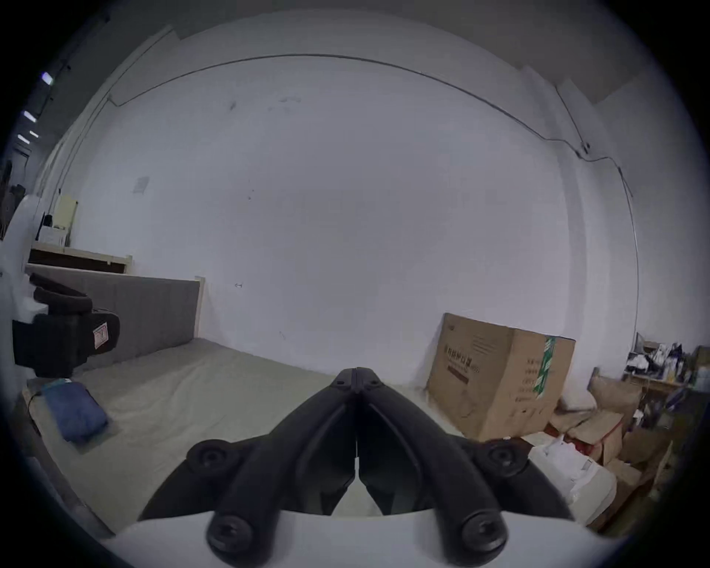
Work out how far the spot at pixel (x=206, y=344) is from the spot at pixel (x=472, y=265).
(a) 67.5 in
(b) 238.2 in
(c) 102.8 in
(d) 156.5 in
(a)
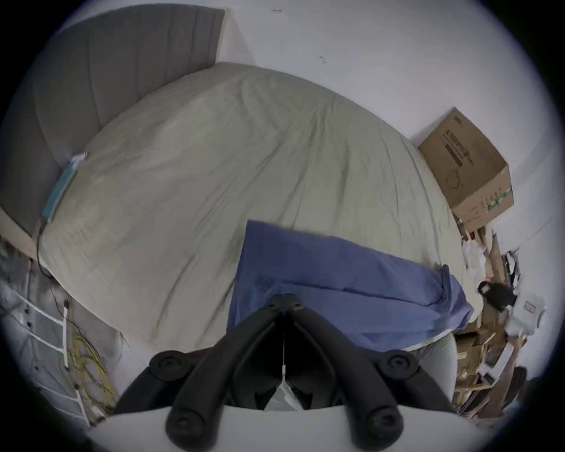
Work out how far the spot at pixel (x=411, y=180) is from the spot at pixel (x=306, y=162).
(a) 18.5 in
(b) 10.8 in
(a)
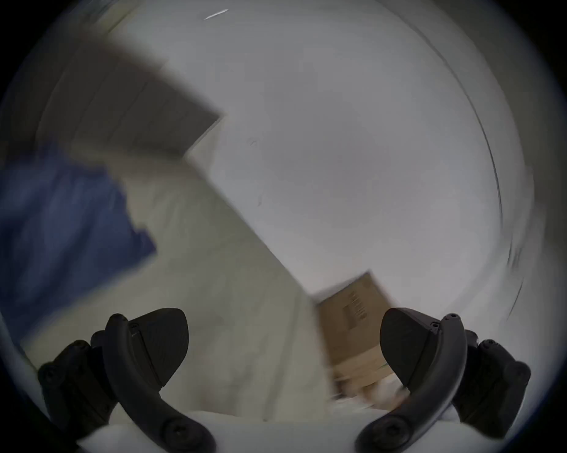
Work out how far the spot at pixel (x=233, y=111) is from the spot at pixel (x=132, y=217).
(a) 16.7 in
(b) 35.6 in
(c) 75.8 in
(b)
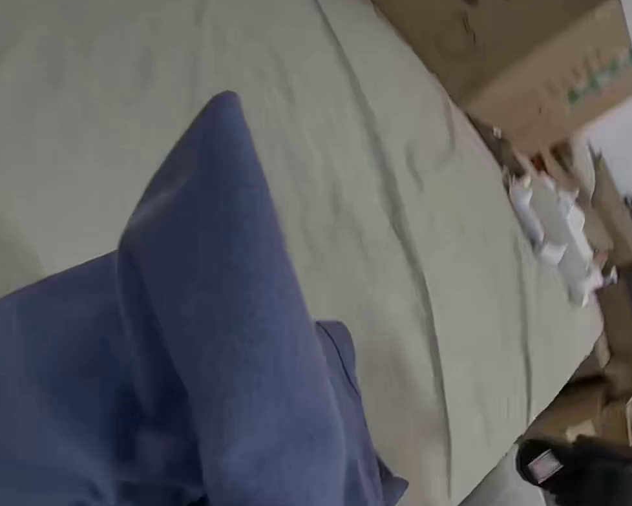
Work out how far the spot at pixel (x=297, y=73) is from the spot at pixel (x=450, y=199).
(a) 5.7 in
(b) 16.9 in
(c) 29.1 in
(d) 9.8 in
(d)
